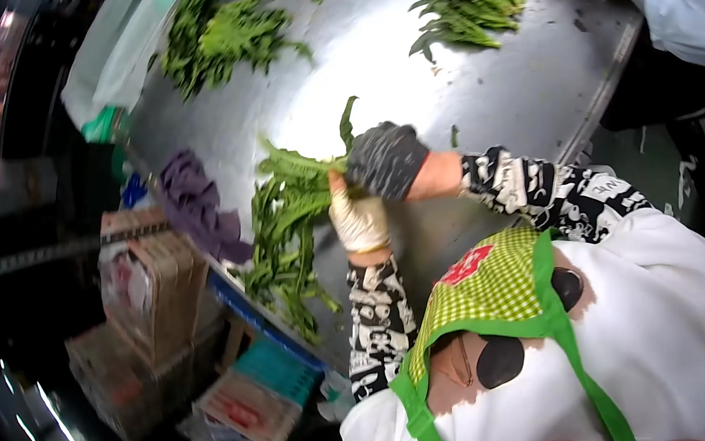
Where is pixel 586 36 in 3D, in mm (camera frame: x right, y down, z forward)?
(474, -374, 339)

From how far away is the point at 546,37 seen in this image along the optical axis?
36.8cm

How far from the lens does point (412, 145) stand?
0.316m

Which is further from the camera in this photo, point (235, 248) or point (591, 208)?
point (235, 248)

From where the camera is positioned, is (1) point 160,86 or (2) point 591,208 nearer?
(2) point 591,208

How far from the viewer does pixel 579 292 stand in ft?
0.551

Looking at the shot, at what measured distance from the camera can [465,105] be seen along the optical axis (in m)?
0.444

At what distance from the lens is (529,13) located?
1.196 feet

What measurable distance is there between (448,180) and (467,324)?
0.164 meters

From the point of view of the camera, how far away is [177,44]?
45.7 centimetres

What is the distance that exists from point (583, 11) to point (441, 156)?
52.7cm

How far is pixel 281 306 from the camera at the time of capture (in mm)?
589

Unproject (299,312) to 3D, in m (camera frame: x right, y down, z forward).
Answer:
(-0.114, 0.195, 0.574)

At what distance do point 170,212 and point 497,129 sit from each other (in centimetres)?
69.6

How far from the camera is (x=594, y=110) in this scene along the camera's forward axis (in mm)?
364

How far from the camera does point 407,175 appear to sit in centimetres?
31.1

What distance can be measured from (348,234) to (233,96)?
41.3cm

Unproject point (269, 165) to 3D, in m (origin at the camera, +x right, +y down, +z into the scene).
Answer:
(-0.123, -0.080, 0.402)

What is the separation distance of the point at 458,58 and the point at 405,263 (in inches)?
16.29

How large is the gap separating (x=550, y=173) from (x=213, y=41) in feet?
2.161
